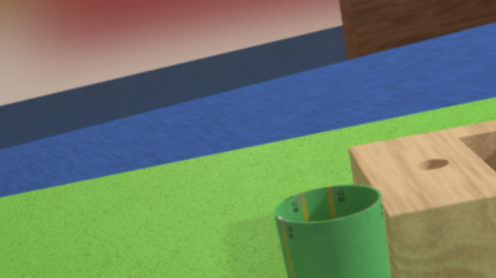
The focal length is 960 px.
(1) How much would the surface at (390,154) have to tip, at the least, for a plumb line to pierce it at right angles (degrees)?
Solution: 0
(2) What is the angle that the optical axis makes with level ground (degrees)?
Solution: 14
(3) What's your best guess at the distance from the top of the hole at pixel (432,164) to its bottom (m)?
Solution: 0.005
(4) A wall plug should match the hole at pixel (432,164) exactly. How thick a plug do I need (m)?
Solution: 0.017
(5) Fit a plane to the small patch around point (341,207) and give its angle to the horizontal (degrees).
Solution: 88
